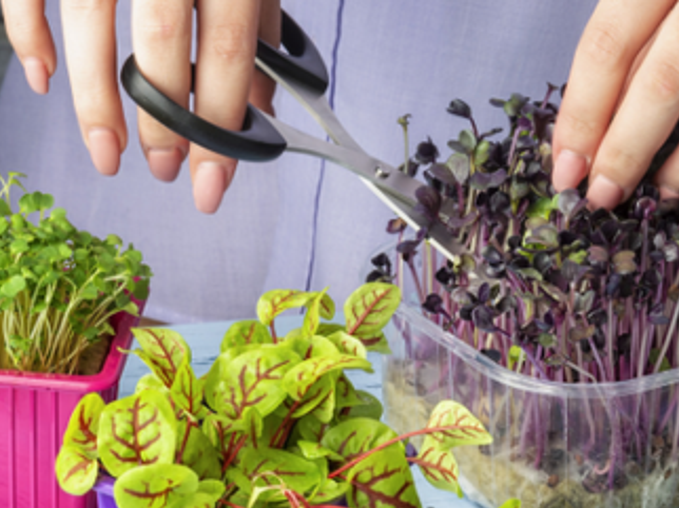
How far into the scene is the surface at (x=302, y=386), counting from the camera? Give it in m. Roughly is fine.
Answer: 0.36
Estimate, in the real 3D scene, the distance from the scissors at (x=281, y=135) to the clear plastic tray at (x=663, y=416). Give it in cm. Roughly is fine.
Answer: 15
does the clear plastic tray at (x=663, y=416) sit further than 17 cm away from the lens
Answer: Yep.
